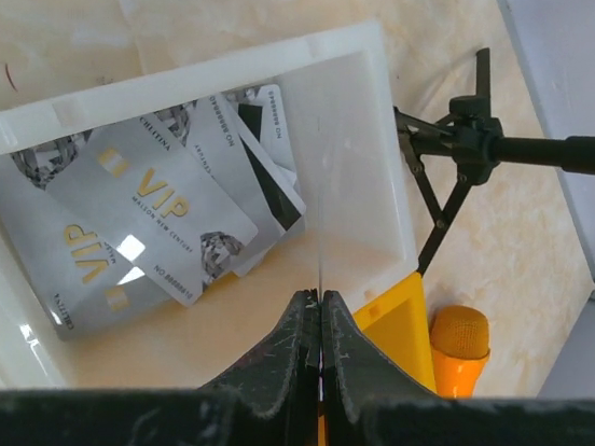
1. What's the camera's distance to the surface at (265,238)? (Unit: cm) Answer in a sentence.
The distance from the camera to the surface at (265,238) is 25.3 cm.
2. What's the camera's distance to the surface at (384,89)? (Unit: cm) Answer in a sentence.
The distance from the camera to the surface at (384,89) is 20.0 cm.
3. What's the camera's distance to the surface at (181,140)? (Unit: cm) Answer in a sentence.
The distance from the camera to the surface at (181,140) is 21.8 cm.
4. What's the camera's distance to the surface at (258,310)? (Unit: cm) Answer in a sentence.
The distance from the camera to the surface at (258,310) is 21.9 cm.
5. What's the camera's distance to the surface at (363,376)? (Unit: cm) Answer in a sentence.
The distance from the camera to the surface at (363,376) is 7.7 cm.
